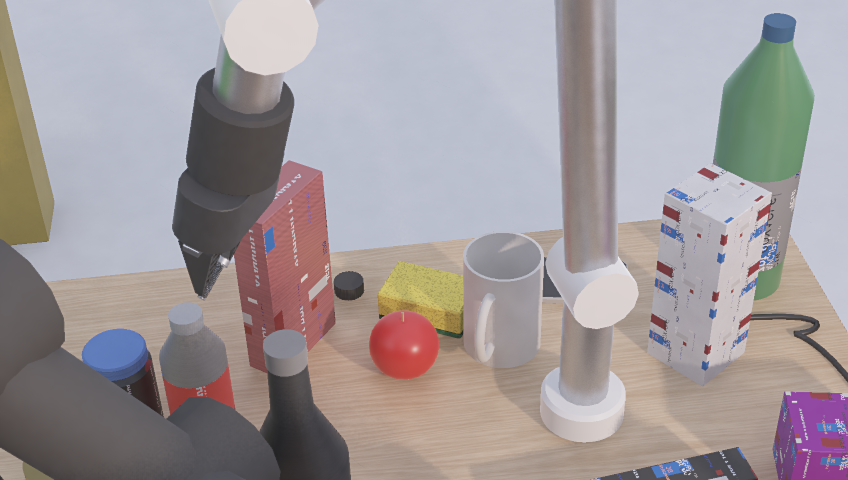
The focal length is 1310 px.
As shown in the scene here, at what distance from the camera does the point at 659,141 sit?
8.945 ft

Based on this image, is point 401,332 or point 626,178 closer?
point 401,332

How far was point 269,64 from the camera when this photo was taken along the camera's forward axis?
0.845m

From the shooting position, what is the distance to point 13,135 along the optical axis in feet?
7.709

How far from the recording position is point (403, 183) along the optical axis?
8.626ft

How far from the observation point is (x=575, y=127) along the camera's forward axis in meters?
1.033

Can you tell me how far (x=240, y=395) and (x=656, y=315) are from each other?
1.377 feet

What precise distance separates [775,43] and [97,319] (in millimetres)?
749

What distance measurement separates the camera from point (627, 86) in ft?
9.521

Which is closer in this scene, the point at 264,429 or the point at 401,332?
the point at 264,429

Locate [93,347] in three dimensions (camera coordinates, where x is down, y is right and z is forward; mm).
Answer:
(99, -303, 1199)

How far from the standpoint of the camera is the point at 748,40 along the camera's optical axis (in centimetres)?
305.1

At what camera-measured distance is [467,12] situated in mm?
3192

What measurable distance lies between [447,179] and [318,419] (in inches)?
67.37

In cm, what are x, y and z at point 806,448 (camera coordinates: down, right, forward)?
(17.9, 32.8, 112.0)

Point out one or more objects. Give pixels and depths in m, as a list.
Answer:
- cap (348,285): 1.404 m

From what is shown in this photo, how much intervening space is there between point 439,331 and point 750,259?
1.070 ft
